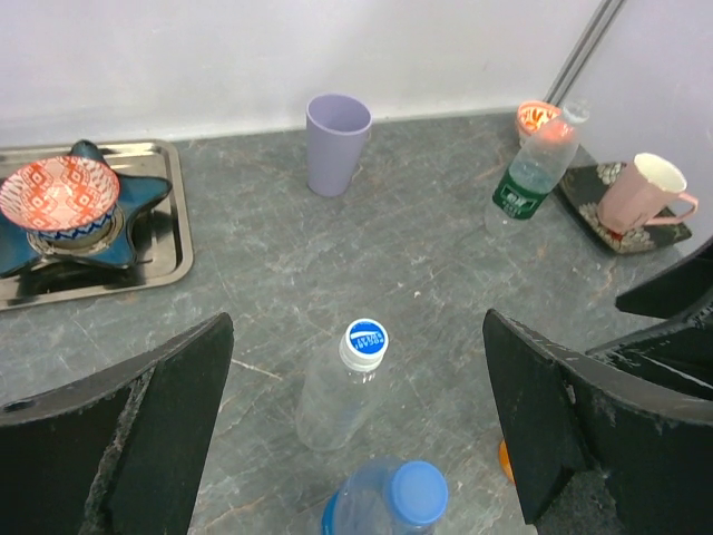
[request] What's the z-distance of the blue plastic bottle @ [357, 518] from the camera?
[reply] approximately 28.3 cm
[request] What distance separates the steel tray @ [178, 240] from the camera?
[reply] approximately 55.2 cm
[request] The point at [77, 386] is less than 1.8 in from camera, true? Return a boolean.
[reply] false
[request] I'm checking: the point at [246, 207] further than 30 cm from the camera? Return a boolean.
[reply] true
